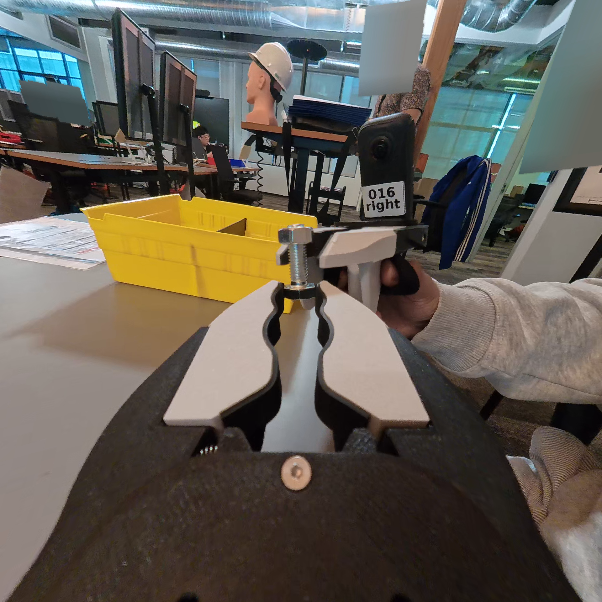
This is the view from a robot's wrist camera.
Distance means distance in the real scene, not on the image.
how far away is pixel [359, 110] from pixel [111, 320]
1.581 m.
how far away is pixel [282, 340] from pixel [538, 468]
0.299 m.
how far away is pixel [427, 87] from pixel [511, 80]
4.222 m.
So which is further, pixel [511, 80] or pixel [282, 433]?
Pixel [511, 80].
